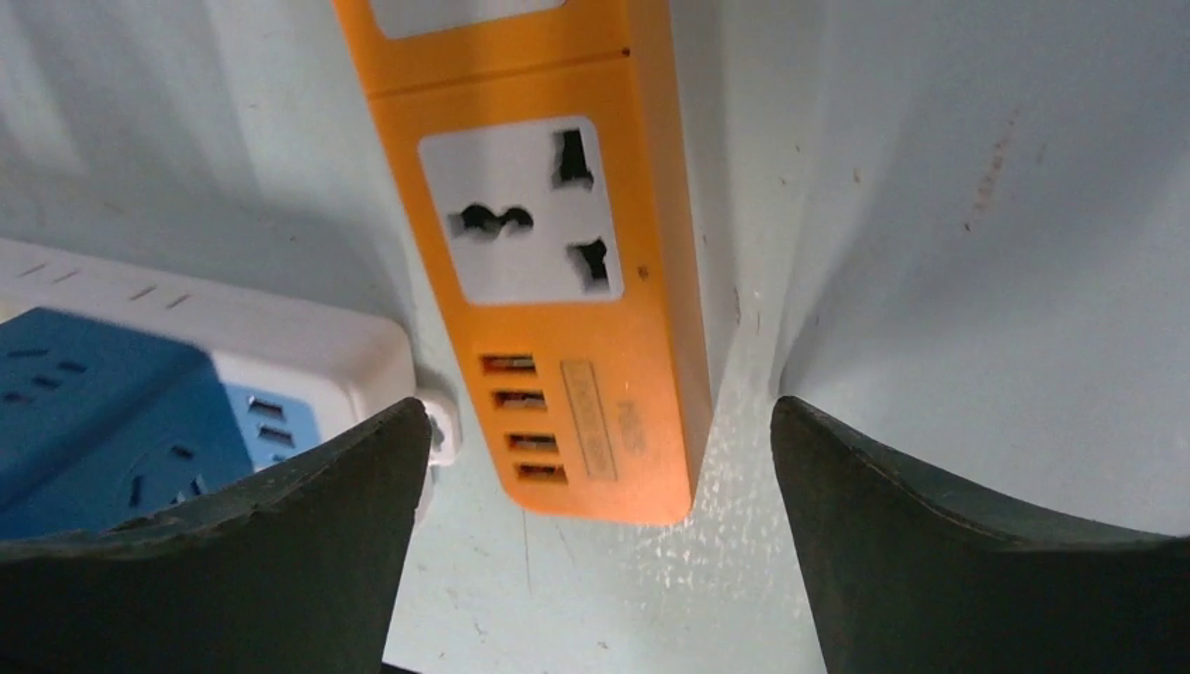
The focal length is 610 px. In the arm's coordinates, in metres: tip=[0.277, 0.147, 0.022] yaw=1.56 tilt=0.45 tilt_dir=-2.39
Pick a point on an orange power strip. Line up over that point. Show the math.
Orange power strip: at (522, 101)
Where the gripper would land: (597, 410)
Offset right in the picture ≈ -0.006 m
Offset up in the picture ≈ 0.075 m
Picture right, in the arm's axes = (cos(yaw), sin(yaw)) = (cos(1.56), sin(1.56)) = (0.011, 1.000)
Picture up, in the arm's axes = (-sin(yaw), cos(yaw)) = (-1.000, 0.011)
Move = offset right * picture right + offset up * picture up = -0.006 * (0.011, 1.000) + 0.075 * (-1.000, 0.011) = (-0.075, -0.005) m
Goal = tip + move = (0.277, 0.147) + (-0.075, -0.005) = (0.202, 0.142) m
Distance to move = sqrt((-0.075)^2 + (-0.005)^2) = 0.075 m
Already lined up (within 0.02 m)? 0.075 >= 0.02, so no
